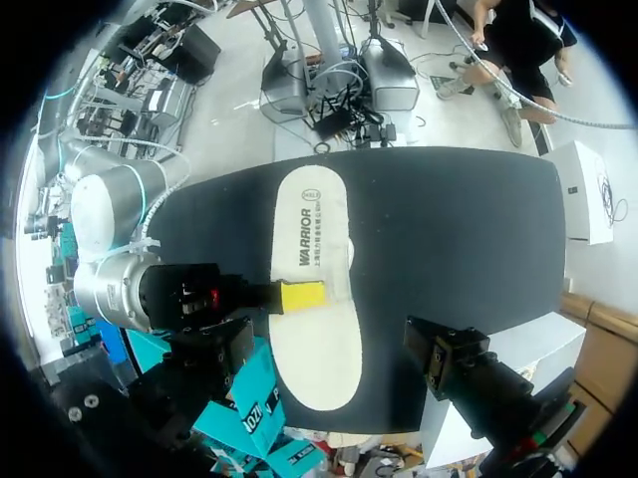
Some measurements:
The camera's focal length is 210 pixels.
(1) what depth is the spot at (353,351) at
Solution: 174 millimeters
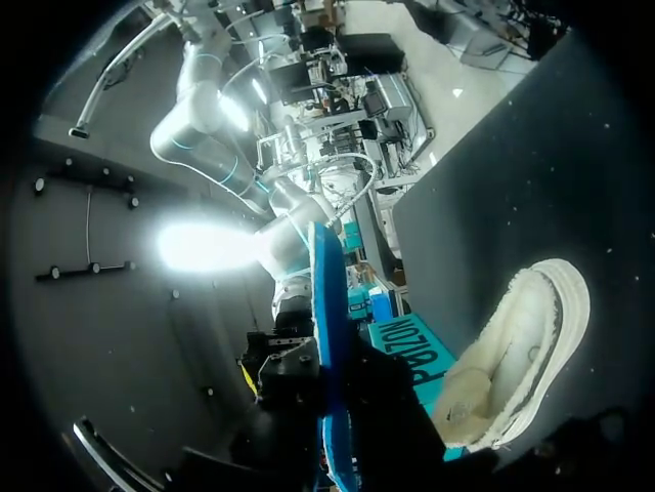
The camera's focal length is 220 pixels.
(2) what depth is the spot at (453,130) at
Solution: 1125 millimeters
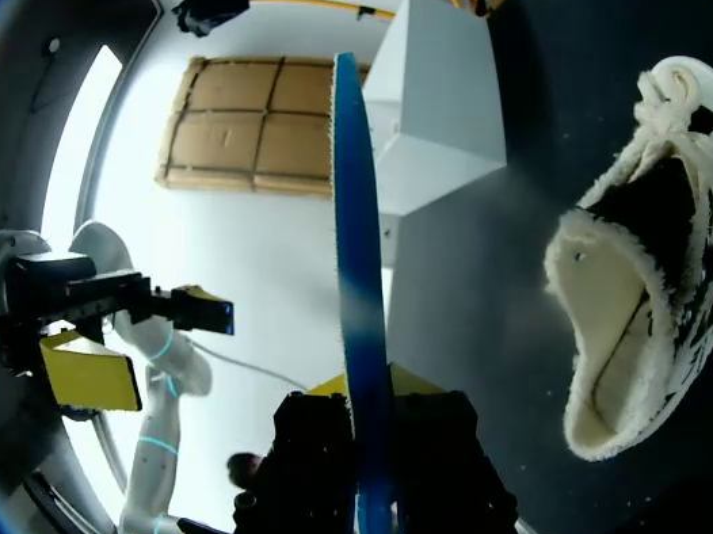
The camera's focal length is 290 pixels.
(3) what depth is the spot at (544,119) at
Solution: 228 millimeters
